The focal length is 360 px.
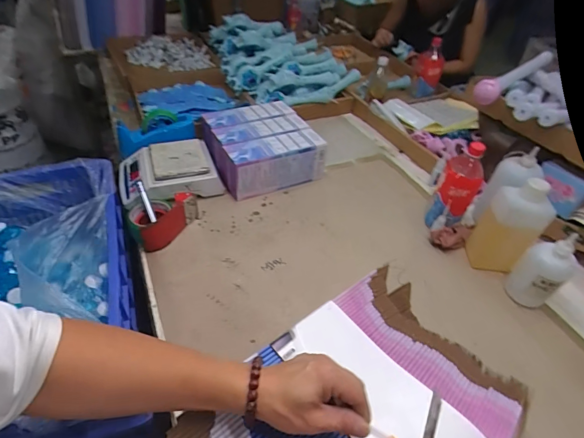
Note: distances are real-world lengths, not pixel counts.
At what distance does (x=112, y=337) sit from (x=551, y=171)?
0.986 metres

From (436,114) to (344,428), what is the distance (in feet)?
4.359

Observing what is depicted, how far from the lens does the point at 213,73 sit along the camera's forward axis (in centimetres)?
148.4

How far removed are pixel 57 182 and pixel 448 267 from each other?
900 millimetres

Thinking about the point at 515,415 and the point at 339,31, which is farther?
the point at 339,31

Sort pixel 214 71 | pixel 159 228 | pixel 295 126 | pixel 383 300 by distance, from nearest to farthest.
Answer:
1. pixel 383 300
2. pixel 159 228
3. pixel 295 126
4. pixel 214 71

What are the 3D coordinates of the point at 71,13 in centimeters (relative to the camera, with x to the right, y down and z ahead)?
(-97.2, -90.6, 158.7)

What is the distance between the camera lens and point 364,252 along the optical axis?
78.8cm

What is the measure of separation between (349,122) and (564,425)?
0.987 meters

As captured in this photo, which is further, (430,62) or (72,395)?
(430,62)

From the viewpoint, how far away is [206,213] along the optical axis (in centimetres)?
85.6

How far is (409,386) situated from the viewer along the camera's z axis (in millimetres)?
404

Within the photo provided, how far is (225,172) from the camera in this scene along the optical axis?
975 mm

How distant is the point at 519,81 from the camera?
3.199 ft

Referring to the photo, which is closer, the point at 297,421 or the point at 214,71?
the point at 297,421

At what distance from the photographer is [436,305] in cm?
73.6

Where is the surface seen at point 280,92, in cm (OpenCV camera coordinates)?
(-4.0, -43.3, 122.7)

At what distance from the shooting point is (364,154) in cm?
113.7

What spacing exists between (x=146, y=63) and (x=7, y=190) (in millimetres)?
1071

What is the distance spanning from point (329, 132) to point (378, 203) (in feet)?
1.299

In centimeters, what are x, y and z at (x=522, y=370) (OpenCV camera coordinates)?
(41.6, 27.4, 64.8)

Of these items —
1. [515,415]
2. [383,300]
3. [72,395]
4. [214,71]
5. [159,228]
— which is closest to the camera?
[72,395]

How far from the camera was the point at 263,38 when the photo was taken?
1.576m
